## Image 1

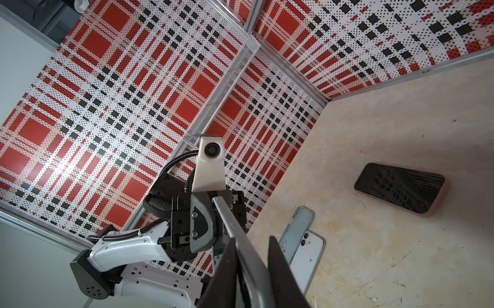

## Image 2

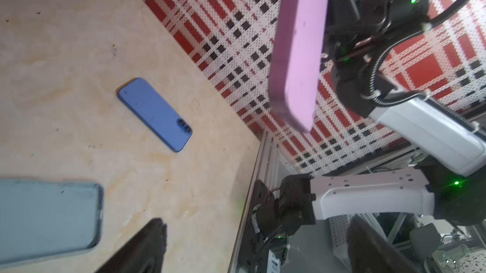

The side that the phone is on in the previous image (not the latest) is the right.
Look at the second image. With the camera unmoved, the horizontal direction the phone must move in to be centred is right.
